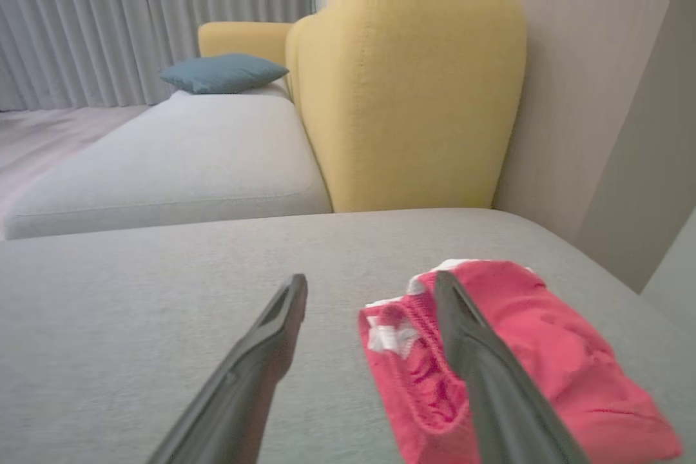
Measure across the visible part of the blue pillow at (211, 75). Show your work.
Actual size ≈ 55.5 cm
Edges: (167, 82), (282, 66)
Apparent size = √((282 - 167)² + (82 - 66)²) = 116 px
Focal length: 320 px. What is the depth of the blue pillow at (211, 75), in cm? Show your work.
Depth = focal length · actual size / apparent size = 320 · 55.5 / 116 = 153.1 cm
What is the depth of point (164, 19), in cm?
277.2
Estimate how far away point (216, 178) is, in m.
0.579
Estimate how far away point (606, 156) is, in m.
0.418
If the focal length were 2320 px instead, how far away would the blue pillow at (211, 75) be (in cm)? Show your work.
Depth = focal length · actual size / apparent size = 2320 · 55.5 / 116 = 1110.0 cm
